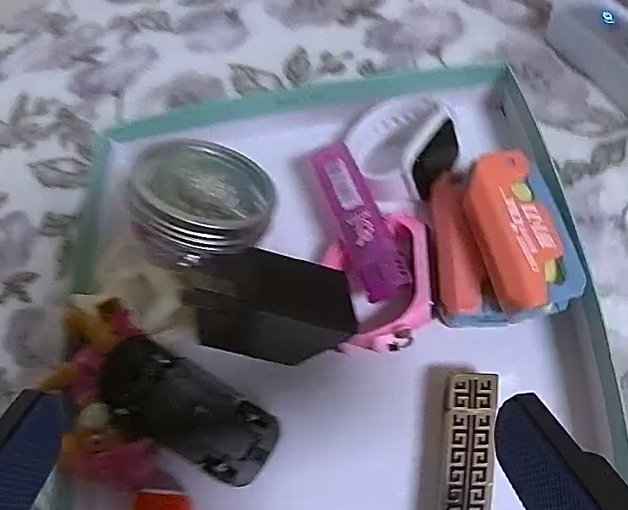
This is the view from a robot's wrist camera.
Q1. Not the pixel distance, the real one: how far is the white power strip @ (601,30) from the black toy car @ (193,407) (mm)? Tell me briefly.
A1. ~305 mm

Q2. Give me the difference in range between the metal-lidded jar @ (200,190) and the brass patterned bar @ (460,472), the first being farther. In mm, please. Tell me briefly.
A2. By about 41 mm.

Q3. Given the black toy car @ (193,407) and the pink watch @ (389,313), return the one closer to the camera. Answer in a sentence.
A3. It's the black toy car.

Q4. Can you tell how far the orange pack @ (506,237) is from the camera (mm)? Answer in a sentence.
A4. That's 197 mm.

Q5. Work out how far pixel (139,311) is from the camera's viewpoint. In mm, please. Tell me briefly.
A5. Estimated at 221 mm.

Q6. which is nearer, the black box @ (273,310) or the white power strip @ (601,30)
Answer in a sentence.
A6. The black box is nearer.

Q7. So how far away from us is pixel (493,294) in this picture (mm)? Tell me briefly.
A7. 211 mm.

Q8. For this image, determine the depth of pixel (42,235). In mm, please. Tell me briefly.
A8. 289 mm from the camera.

